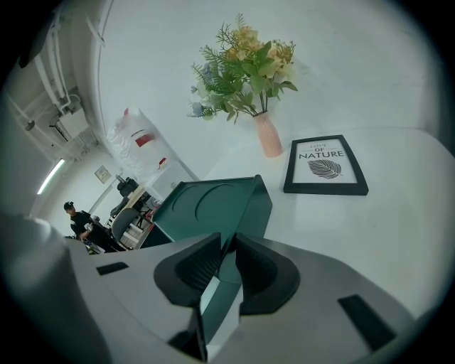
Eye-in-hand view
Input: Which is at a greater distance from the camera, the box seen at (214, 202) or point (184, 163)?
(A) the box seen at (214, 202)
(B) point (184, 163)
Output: (B)
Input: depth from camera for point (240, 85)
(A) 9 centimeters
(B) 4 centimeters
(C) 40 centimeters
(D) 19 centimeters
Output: (D)
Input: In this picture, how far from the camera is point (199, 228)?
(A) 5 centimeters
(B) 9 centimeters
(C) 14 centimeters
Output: (C)
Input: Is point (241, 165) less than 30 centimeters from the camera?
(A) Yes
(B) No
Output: (B)
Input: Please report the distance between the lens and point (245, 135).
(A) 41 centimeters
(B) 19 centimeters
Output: (A)
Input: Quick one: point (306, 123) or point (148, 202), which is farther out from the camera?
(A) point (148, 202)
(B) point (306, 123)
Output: (A)
